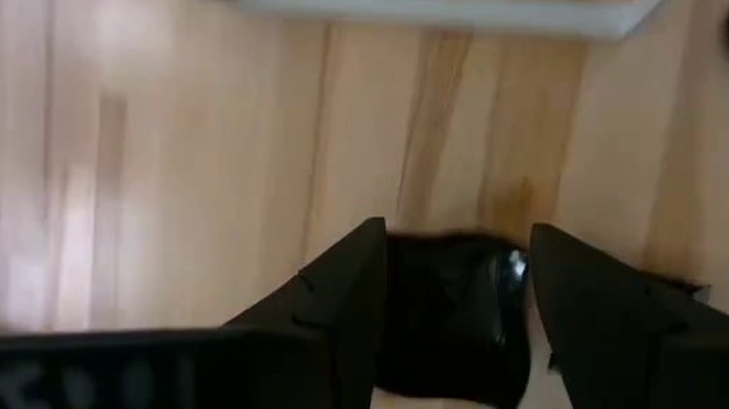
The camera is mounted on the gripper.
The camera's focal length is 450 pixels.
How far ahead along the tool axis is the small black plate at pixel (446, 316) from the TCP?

3.9 in

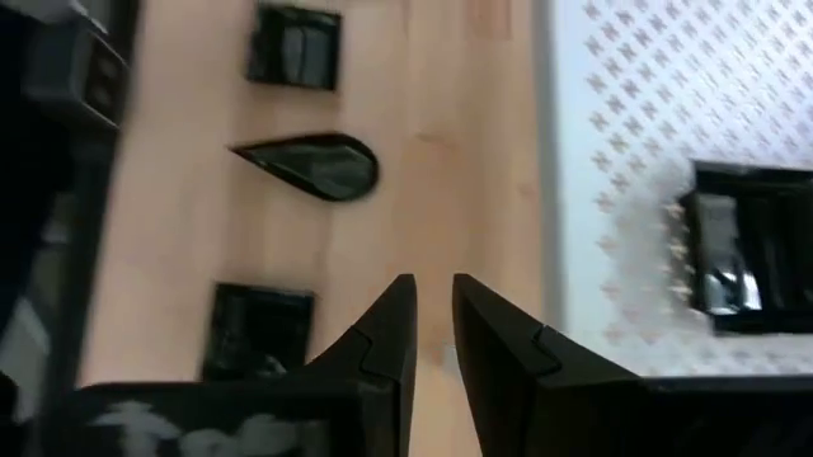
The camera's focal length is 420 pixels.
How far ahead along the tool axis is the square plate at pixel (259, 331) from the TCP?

4.6 in

